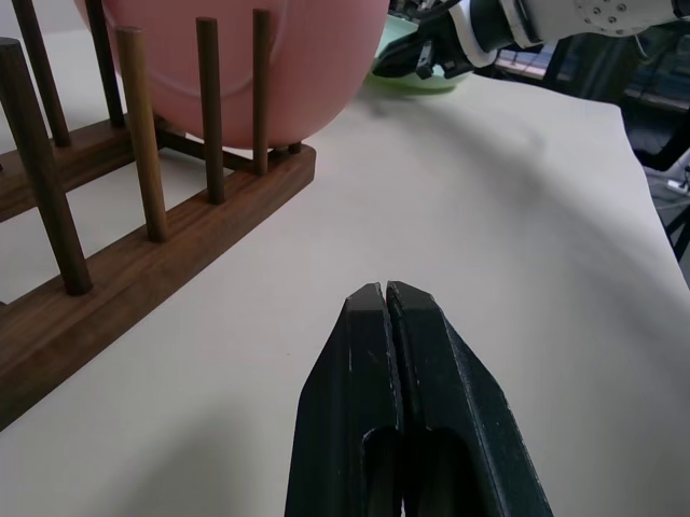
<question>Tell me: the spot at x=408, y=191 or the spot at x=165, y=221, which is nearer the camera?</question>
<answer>the spot at x=165, y=221</answer>
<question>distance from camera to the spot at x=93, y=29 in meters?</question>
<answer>0.22 m</answer>
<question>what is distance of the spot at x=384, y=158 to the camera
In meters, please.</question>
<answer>0.31 m</answer>
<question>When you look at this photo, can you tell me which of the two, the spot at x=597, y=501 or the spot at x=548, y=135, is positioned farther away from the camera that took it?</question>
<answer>the spot at x=548, y=135</answer>
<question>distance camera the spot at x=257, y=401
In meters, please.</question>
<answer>0.14 m</answer>
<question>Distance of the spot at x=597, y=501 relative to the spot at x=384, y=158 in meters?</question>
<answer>0.24 m</answer>
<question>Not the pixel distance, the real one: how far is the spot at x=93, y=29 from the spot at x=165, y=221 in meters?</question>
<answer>0.13 m</answer>
